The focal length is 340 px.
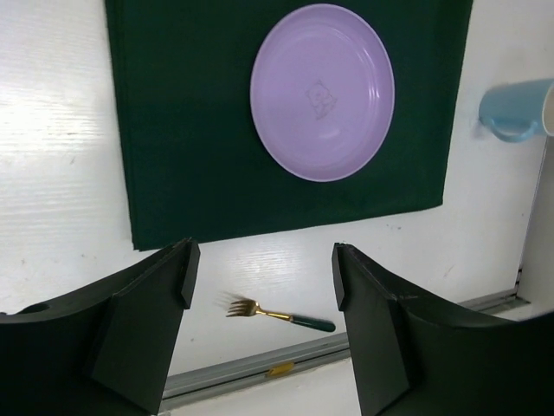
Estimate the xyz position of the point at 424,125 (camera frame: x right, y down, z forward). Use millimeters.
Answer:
(219, -127, 502)

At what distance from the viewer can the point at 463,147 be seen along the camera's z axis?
565 mm

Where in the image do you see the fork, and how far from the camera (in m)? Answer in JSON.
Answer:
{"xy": [280, 315], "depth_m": 0.477}

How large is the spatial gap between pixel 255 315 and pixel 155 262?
36.8cm

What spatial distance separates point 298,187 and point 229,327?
204 mm

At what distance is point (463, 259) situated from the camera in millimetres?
633

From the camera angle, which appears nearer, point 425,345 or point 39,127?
point 425,345

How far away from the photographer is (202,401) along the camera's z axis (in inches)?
17.74

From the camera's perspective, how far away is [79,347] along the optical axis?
0.222 ft

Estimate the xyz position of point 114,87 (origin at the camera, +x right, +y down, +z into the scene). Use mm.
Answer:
(-157, -119, 327)

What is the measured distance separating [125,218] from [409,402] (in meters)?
0.35

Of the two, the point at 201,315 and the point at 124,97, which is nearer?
the point at 124,97

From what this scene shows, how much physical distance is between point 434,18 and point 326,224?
0.32m

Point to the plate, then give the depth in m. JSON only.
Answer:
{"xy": [323, 91], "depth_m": 0.418}

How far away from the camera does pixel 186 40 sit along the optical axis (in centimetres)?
33.9

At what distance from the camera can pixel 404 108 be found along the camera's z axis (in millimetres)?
479

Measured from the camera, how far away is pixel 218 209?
393 mm

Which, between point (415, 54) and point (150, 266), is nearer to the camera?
point (150, 266)

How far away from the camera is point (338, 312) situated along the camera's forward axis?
52.7 centimetres
